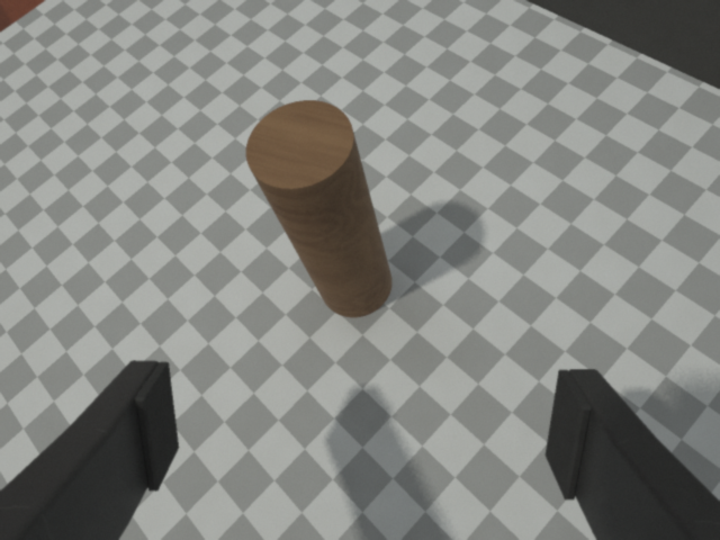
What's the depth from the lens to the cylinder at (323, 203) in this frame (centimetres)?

Estimated at 14.3 cm.

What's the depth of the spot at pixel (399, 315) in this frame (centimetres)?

Estimated at 20.8 cm.

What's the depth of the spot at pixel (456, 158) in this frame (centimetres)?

Estimated at 23.5 cm.

